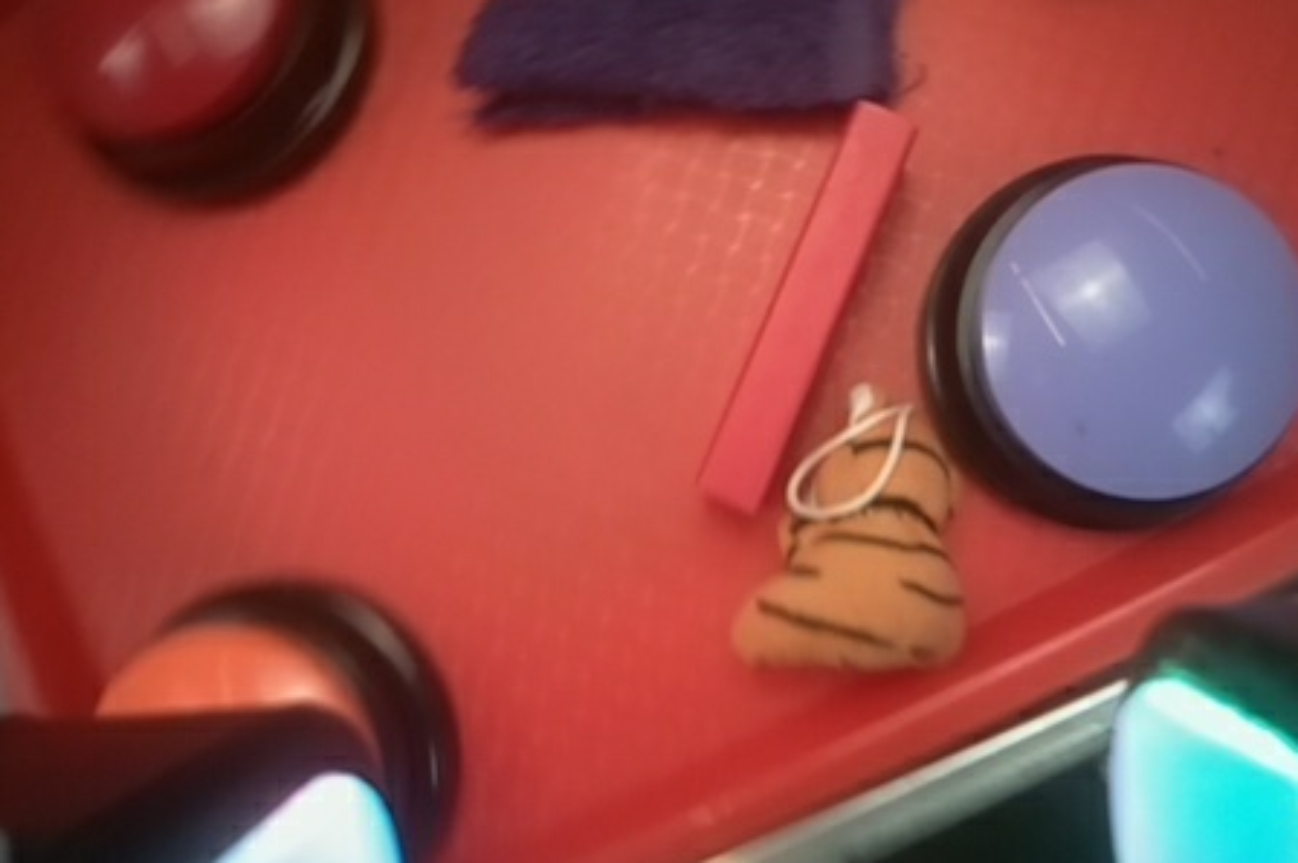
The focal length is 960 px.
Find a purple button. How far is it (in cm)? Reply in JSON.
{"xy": [1125, 331], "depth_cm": 19.2}
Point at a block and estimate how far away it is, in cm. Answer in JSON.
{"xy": [806, 308], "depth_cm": 20.8}
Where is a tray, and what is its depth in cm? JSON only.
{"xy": [551, 496], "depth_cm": 23.0}
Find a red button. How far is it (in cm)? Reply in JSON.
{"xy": [192, 15], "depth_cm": 21.5}
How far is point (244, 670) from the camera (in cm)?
19.9
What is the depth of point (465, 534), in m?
0.230
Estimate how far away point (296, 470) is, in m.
0.233
